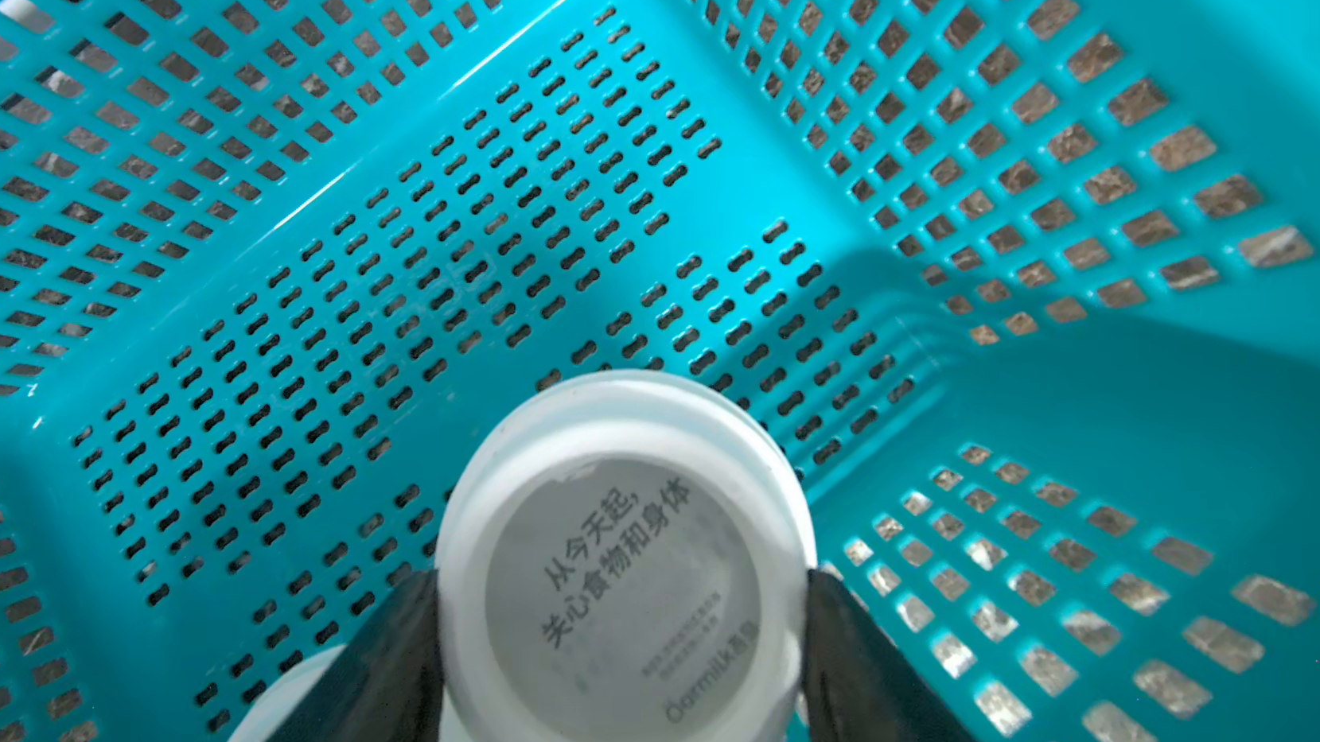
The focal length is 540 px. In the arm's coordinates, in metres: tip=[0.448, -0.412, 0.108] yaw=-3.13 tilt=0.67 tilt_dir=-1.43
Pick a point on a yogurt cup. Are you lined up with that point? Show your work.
Yogurt cup: pixel (621, 492)
Going straight down, the gripper lands at: (628, 592)
Error right in the image ~ -0.001 m
Error up in the image ~ 0.017 m
Image right, in the arm's axes = (cos(yaw), sin(yaw)) = (cos(-3.13), sin(-3.13)) = (-1.000, -0.012)
Image up, in the arm's axes = (-sin(yaw), cos(yaw)) = (0.012, -1.000)
Move = error right * image right + error up * image up = -0.001 * (-1.000, -0.012) + 0.017 * (0.012, -1.000) = (0.001, -0.017) m
Target = tip + move = (0.448, -0.412) + (0.001, -0.017) = (0.449, -0.429) m
Length of the move = sqrt(0.001**2 + (-0.017)**2) = 0.017 m
Lined up (within 0.02 m)? 0.017 < 0.02, so yes
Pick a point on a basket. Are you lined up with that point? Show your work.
Basket: pixel (952, 79)
Going straight down, the gripper lands at: (628, 592)
Error right in the image ~ 0.073 m
Error up in the image ~ 0.098 m
Image right, in the arm's axes = (cos(yaw), sin(yaw)) = (cos(-3.13), sin(-3.13)) = (-1.000, -0.012)
Image up, in the arm's axes = (-sin(yaw), cos(yaw)) = (0.012, -1.000)
Move = error right * image right + error up * image up = 0.073 * (-1.000, -0.012) + 0.098 * (0.012, -1.000) = (-0.072, -0.099) m
Target = tip + move = (0.448, -0.412) + (-0.072, -0.099) = (0.376, -0.511) m
Length of the move = sqrt((-0.072)**2 + (-0.099)**2) = 0.122 m
Lined up (within 0.02 m)? 0.122 >= 0.02, so no
